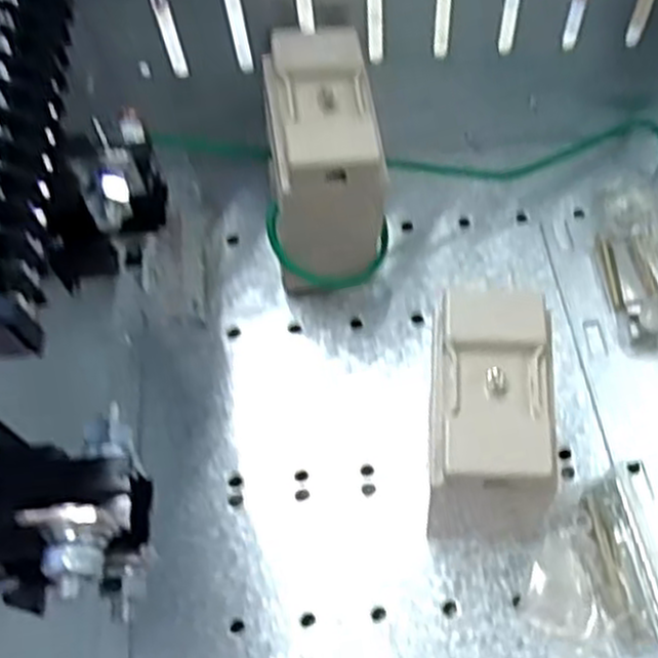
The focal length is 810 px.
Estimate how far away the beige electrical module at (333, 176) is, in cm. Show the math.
Edge pixels: (294, 29), (315, 293)
Physical size ~ 10.1 cm
Apparent size = sqrt((315 - 294)**2 + (293 - 29)**2) = 265 px
Depth = focal length * physical size / apparent size = 810 * 10.1 / 265 = 30.9 cm
